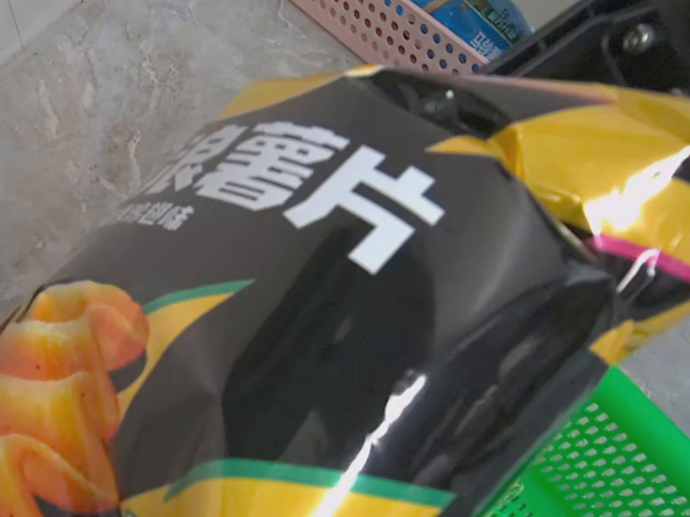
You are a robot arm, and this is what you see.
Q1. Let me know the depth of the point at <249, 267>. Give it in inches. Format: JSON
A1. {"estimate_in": 3.7}

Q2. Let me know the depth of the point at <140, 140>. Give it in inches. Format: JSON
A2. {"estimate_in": 21.6}

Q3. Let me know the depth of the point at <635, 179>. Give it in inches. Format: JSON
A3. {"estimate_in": 4.3}

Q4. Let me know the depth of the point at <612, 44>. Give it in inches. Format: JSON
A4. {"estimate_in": 7.9}

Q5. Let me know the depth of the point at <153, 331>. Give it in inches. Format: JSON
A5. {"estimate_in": 3.6}

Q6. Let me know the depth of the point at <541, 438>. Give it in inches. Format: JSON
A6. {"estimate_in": 3.6}

